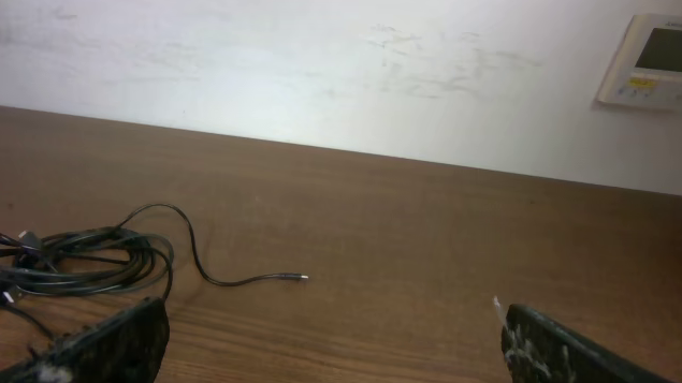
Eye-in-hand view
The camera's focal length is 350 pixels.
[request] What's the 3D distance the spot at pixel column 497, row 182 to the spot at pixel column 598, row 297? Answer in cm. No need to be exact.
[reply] 25
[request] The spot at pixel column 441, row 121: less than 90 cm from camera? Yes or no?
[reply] Yes.
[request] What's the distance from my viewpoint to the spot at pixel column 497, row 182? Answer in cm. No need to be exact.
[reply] 58
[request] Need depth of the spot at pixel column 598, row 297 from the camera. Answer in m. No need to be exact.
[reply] 0.36
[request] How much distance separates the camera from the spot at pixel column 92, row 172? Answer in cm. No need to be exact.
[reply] 48
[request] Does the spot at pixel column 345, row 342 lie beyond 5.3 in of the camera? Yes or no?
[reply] Yes.
